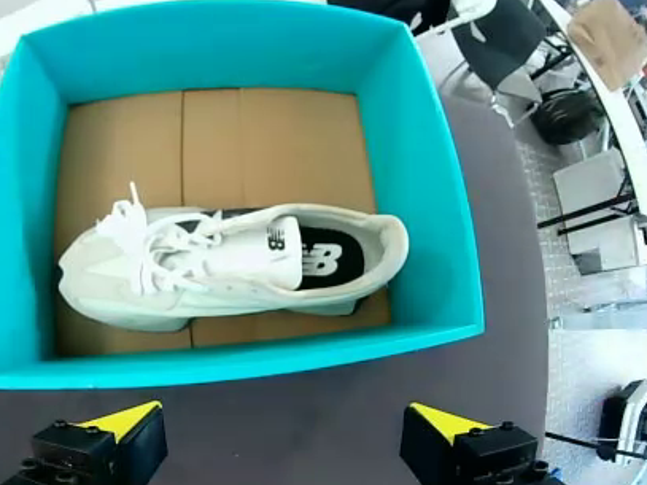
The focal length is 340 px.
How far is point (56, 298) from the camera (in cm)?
28.3
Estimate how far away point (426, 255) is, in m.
0.283
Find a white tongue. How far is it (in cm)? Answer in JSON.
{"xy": [266, 253], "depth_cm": 22.6}
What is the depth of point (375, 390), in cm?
34.6
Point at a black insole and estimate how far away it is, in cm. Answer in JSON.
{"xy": [333, 255], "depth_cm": 27.3}
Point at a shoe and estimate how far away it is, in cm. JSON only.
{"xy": [153, 269], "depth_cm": 22.2}
